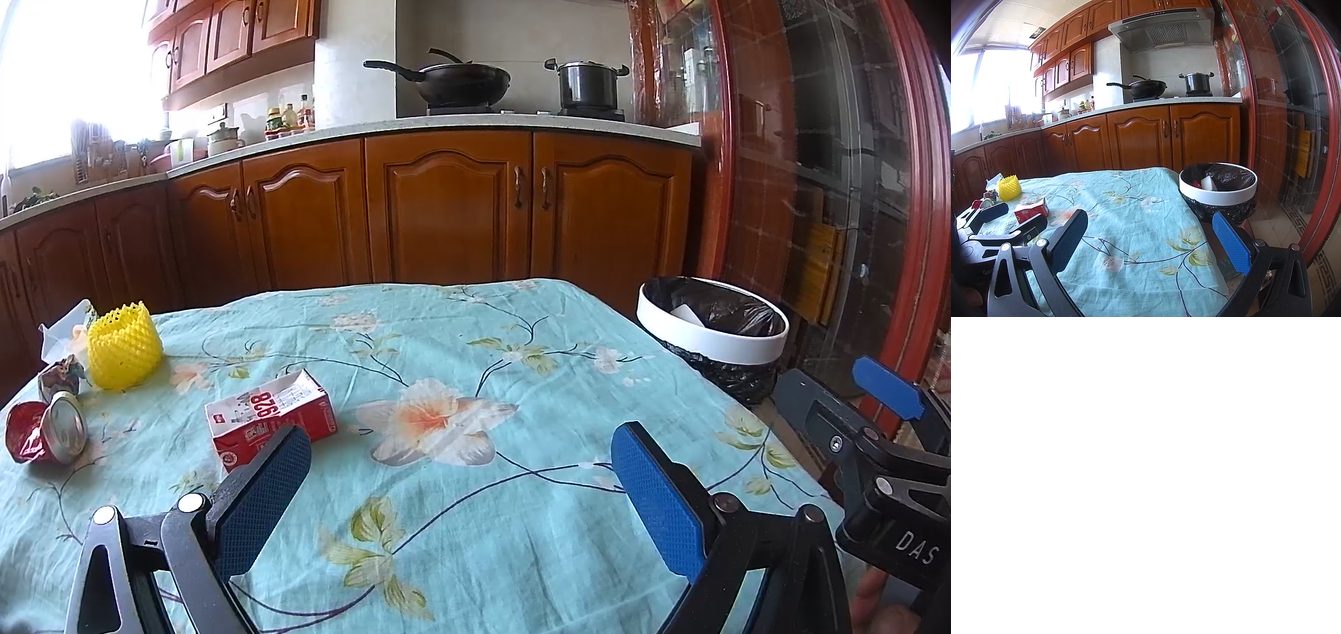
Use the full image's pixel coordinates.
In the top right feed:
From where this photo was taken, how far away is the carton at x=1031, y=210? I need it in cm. 24.9 cm
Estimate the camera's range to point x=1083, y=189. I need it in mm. 413 mm
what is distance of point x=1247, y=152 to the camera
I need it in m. 0.847 m
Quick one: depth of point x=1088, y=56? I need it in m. 1.159 m
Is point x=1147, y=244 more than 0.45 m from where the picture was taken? no
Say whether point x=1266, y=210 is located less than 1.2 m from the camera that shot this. yes
